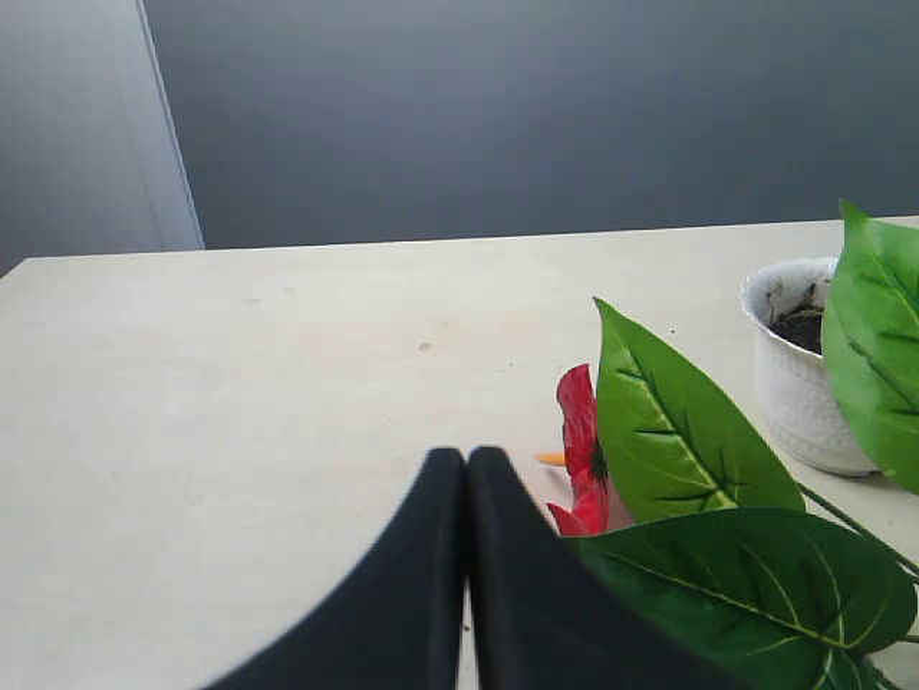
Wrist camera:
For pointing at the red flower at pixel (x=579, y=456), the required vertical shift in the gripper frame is down.
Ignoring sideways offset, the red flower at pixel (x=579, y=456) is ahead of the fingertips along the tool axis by 20.8 centimetres.
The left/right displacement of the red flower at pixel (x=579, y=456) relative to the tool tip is 6.0 centimetres right.
